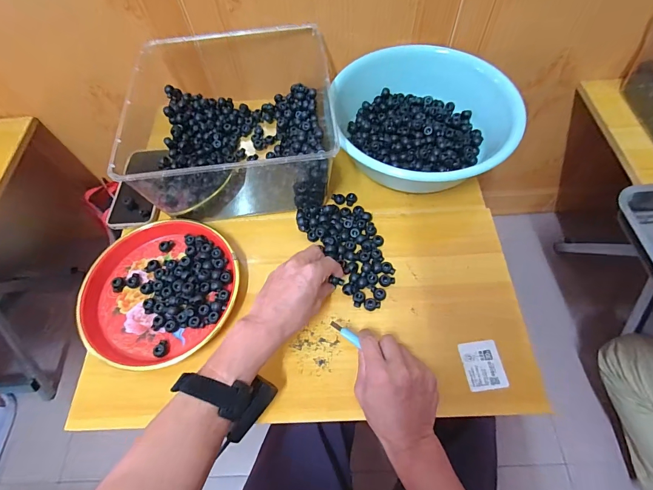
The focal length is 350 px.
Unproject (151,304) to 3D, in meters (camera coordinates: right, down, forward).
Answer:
(-0.246, 0.084, 0.486)

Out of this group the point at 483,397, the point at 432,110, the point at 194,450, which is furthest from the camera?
the point at 432,110

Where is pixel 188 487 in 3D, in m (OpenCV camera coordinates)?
(-0.121, 0.211, 0.302)

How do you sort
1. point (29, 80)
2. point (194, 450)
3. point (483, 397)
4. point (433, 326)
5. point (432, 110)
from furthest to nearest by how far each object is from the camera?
1. point (29, 80)
2. point (432, 110)
3. point (433, 326)
4. point (483, 397)
5. point (194, 450)

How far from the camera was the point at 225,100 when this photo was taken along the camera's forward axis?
0.64 metres

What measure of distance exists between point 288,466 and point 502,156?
0.54 meters

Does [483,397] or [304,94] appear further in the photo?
[304,94]

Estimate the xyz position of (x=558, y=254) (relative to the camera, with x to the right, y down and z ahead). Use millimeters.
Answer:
(659, 27, 984)

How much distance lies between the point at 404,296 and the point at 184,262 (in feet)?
1.05

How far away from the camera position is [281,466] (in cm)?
50.6

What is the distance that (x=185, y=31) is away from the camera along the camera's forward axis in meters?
0.55

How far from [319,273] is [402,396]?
0.545 ft

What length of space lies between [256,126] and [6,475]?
96.0 cm

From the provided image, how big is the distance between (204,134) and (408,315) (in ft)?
1.49

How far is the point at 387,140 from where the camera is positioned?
1.890 ft

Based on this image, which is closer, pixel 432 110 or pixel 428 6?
pixel 428 6

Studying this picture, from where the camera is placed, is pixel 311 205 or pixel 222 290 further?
pixel 311 205

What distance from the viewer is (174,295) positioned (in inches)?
19.34

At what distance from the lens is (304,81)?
0.65 m

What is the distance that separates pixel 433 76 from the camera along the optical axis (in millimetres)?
593

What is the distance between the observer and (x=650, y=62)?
58.6 centimetres

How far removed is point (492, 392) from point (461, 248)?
0.643 feet

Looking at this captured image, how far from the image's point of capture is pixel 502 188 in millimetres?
1003
